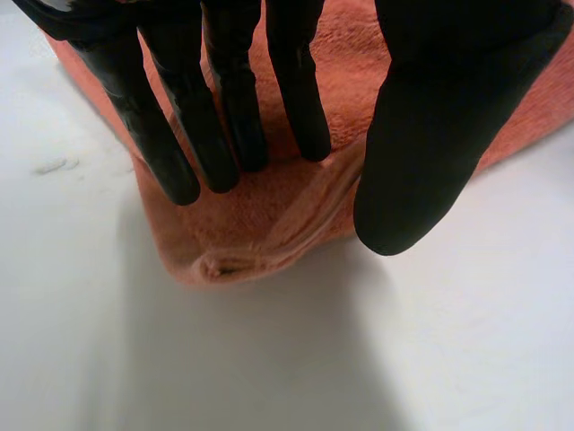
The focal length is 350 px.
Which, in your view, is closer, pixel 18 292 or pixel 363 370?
pixel 363 370

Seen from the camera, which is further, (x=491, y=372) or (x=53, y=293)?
(x=53, y=293)

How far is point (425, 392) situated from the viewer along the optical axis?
0.411ft

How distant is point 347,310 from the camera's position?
0.467 feet

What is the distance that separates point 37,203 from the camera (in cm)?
18.2

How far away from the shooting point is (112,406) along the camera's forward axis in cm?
12.9

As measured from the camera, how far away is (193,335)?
141mm

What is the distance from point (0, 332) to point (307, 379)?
12.8 centimetres

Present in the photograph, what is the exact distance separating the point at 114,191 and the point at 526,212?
0.21 meters

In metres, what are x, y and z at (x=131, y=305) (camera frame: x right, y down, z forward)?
(-0.067, 0.037, 0.149)

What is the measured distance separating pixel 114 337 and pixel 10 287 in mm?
58

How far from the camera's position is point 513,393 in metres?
0.12

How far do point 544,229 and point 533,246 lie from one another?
0.49 inches

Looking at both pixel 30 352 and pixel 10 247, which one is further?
pixel 10 247

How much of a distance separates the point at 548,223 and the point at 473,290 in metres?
0.06

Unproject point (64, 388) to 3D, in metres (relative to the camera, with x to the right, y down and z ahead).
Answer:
(-0.085, 0.065, 0.133)

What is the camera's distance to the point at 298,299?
146 mm

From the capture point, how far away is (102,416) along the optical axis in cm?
12.7

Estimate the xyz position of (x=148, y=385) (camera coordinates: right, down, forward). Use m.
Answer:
(-0.053, 0.063, 0.132)

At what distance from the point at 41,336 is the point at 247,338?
0.281ft

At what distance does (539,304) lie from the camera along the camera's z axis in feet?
0.46
